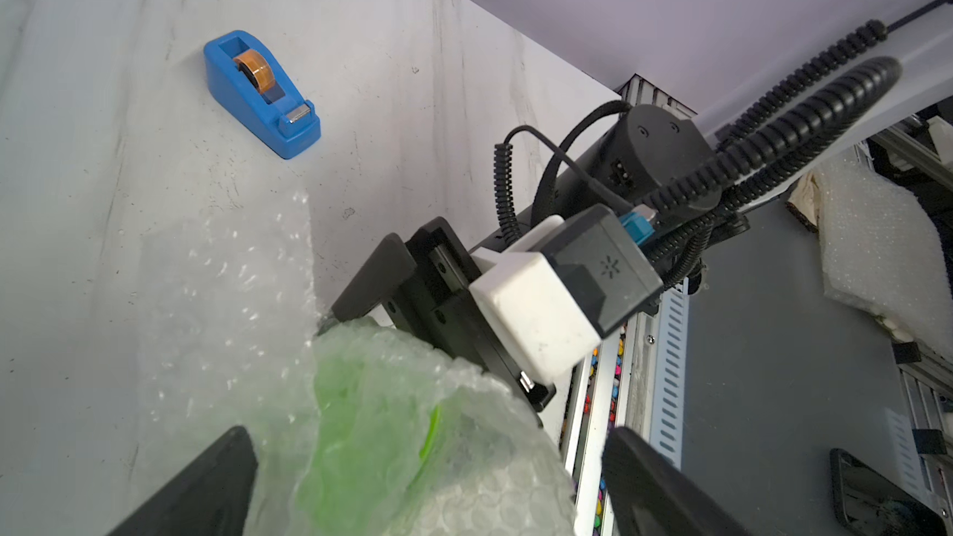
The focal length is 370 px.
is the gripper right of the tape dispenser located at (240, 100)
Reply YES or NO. YES.
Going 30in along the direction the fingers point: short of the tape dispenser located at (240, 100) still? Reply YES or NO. NO.
